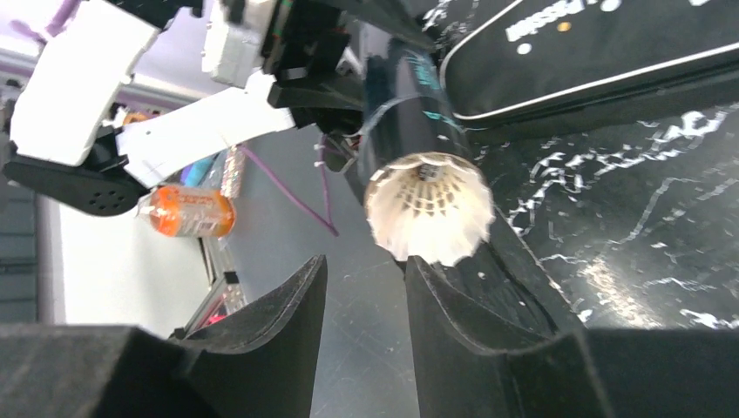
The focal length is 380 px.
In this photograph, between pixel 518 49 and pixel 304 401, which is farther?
pixel 518 49

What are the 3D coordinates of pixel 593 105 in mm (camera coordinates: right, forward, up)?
(206, 346, 99)

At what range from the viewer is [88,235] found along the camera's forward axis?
215.8cm

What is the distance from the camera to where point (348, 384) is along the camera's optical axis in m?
0.554

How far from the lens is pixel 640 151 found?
1.052ft

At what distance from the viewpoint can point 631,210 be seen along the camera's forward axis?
1.060 ft

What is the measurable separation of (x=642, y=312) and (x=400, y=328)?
26.9 centimetres

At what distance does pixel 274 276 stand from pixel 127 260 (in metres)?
1.969

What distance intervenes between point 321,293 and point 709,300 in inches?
12.69

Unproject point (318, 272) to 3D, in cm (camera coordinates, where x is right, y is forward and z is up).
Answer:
(-1.7, 12.3, -1.9)

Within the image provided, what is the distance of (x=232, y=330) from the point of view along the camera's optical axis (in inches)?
2.88

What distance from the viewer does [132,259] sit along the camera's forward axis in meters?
2.235

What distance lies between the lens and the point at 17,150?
349mm

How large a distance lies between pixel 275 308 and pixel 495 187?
363mm

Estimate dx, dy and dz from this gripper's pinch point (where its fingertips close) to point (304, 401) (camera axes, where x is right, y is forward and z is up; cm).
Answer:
(-1.6, -5.0, -3.0)

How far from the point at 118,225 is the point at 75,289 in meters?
0.467

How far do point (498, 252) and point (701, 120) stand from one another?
8.09 inches

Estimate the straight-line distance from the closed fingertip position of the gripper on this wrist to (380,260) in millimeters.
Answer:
376

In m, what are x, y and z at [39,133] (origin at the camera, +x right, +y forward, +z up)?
(-0.307, 0.346, 0.074)

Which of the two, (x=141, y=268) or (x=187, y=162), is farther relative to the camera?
(x=141, y=268)

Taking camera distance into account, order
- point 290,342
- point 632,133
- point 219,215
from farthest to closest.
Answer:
point 219,215
point 632,133
point 290,342

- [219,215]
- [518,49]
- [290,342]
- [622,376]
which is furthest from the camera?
[219,215]

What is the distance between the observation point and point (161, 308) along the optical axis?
218.8 cm

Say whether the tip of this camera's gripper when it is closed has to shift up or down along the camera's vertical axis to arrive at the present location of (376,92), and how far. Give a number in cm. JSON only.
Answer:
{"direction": "up", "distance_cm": 10.3}

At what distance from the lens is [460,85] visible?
1.376 feet

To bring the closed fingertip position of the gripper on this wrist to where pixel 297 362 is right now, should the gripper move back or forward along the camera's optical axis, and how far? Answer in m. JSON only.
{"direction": "back", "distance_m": 0.061}

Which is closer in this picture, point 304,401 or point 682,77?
point 304,401
